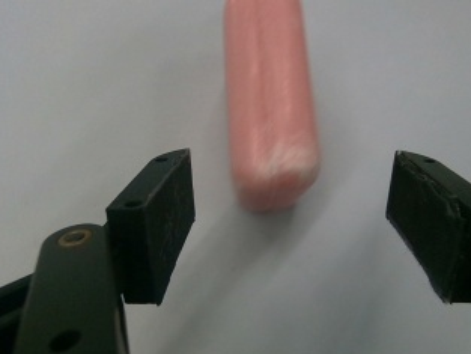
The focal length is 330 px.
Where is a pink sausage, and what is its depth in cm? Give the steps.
Position in the image: (271, 115)
Endpoints: (229, 106), (312, 102)
Size in pixels = √((312 − 229)² + (106 − 102)²) = 83 px
Physical size ≈ 2.8 cm
Distance = focal length × physical size ÷ size in pixels = 330 × 2.8 ÷ 83 = 11.1 cm
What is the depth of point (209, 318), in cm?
13.9
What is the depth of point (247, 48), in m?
0.11
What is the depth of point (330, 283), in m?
0.15
